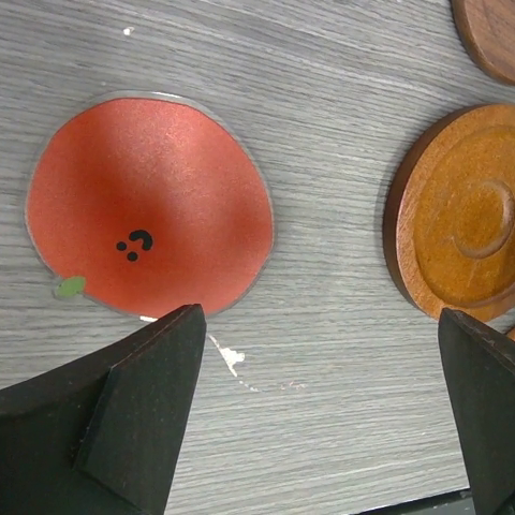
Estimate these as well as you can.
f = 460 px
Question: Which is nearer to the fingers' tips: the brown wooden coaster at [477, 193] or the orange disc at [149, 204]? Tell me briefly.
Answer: The orange disc.

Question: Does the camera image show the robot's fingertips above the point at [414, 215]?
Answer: No.

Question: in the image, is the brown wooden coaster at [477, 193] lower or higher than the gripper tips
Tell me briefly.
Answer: The brown wooden coaster at [477, 193] is higher in the image.

